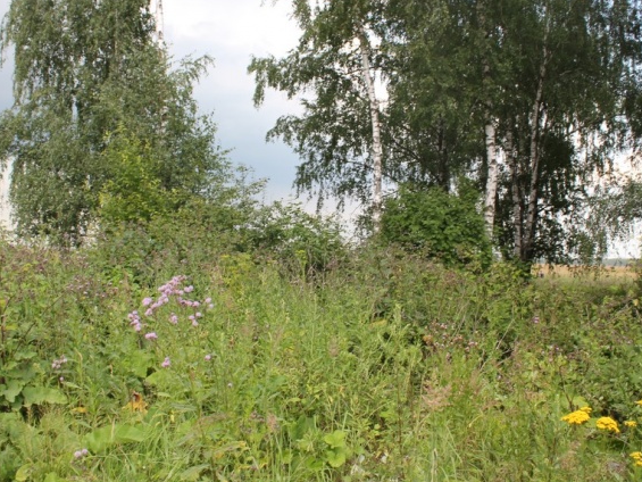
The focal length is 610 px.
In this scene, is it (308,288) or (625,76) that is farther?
(625,76)

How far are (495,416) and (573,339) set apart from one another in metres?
2.61

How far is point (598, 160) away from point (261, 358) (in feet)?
49.6

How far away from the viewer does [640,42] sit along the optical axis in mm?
14555

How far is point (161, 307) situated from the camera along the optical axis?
385 cm

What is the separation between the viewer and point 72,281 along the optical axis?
482cm

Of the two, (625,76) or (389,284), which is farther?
(625,76)

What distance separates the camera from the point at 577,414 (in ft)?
7.65

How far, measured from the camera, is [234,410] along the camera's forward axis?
9.88ft

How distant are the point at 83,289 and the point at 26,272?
0.75 metres

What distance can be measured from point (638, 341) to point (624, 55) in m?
12.6

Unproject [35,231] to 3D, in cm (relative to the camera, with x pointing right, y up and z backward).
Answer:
(-715, 25, -1543)

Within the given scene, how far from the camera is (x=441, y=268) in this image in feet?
22.3

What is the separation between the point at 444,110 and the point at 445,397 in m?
10.6

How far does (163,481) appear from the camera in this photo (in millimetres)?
2819

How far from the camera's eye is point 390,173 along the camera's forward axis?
18.0 metres

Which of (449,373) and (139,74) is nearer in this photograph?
(449,373)

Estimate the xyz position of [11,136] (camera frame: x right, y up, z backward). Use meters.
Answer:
(-8.53, 2.88, -16.93)

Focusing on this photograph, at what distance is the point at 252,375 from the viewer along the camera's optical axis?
3.37 meters

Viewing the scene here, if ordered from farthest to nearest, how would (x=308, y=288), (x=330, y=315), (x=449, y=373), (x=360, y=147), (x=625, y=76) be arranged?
(x=360, y=147), (x=625, y=76), (x=308, y=288), (x=330, y=315), (x=449, y=373)

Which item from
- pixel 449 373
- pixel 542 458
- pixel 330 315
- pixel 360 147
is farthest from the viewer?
pixel 360 147

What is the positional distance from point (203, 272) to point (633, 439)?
3974mm

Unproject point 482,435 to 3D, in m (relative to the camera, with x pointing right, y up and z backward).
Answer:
(0.87, -1.05, -3.28)
